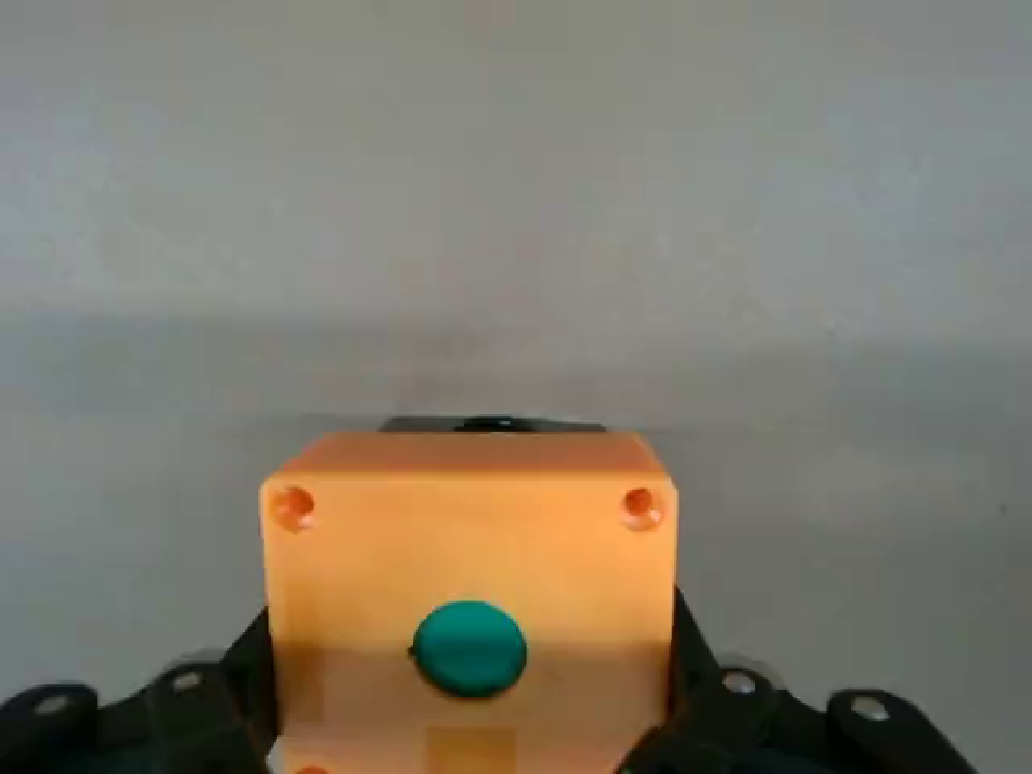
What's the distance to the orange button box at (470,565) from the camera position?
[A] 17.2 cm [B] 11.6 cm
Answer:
B
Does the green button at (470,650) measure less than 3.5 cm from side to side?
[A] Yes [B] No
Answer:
A
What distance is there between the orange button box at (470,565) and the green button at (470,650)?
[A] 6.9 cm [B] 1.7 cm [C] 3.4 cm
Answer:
B
